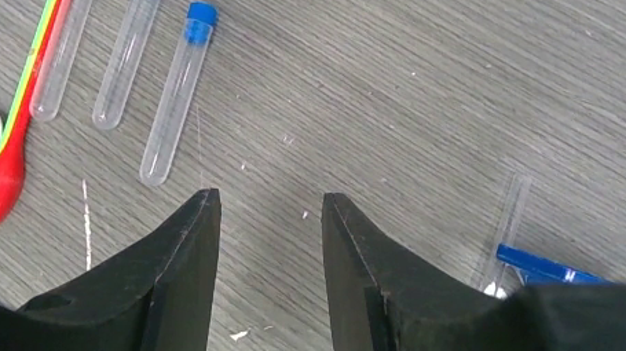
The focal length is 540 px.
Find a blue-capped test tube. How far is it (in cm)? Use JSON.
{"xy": [191, 50], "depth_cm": 25.1}
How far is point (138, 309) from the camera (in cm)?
7.1
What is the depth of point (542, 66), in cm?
23.4
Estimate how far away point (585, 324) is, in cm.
3.3
